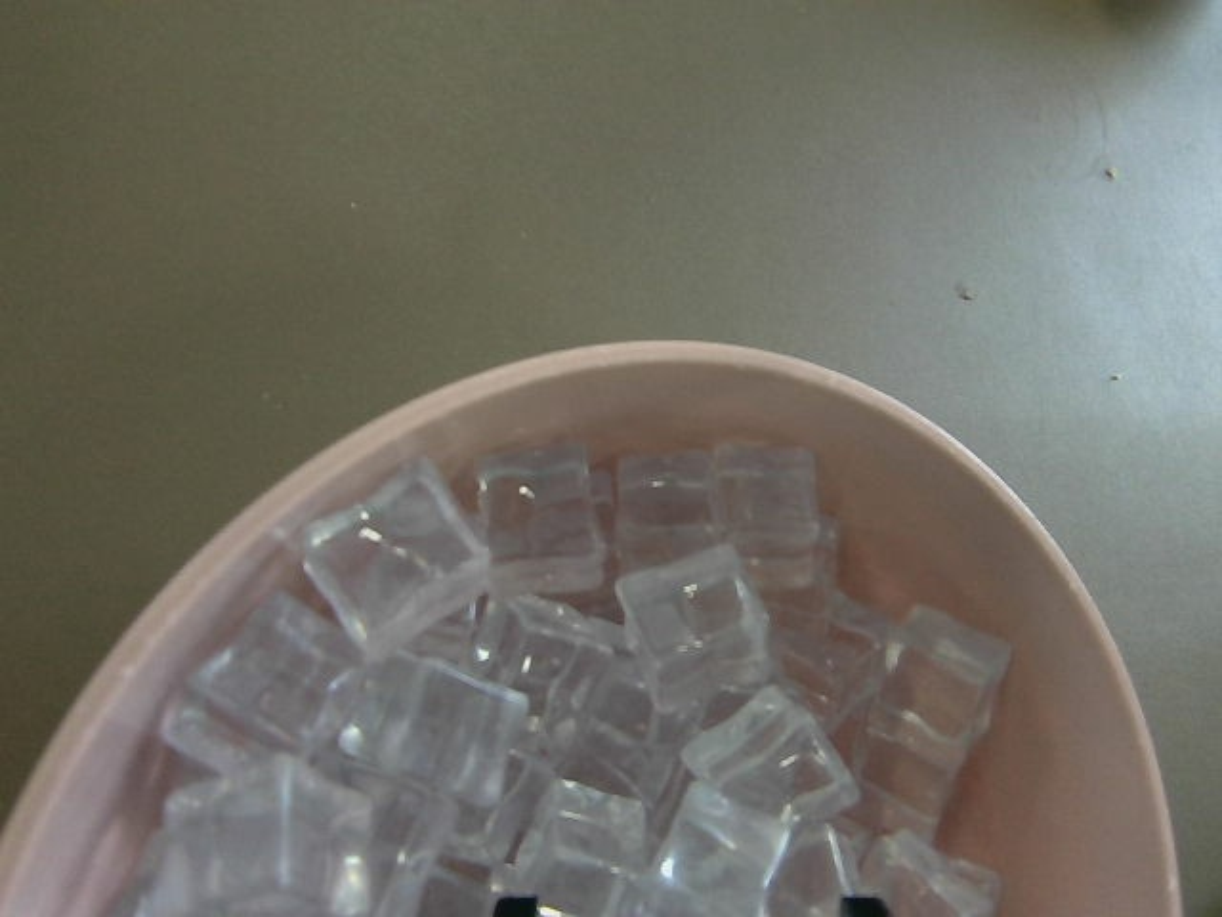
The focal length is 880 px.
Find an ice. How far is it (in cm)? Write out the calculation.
Pixel: (396, 562)
Edges: (331, 601), (465, 517)
Span in the image = √((465 − 331)² + (601 − 517)²) = 158 px
Actual span ≈ 2.5 cm
Depth = focal length × actual span ÷ span in the image = 880 × 2.5 ÷ 158 = 13.9 cm
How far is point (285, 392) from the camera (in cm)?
21.2
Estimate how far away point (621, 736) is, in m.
0.18
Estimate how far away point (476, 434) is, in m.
0.15
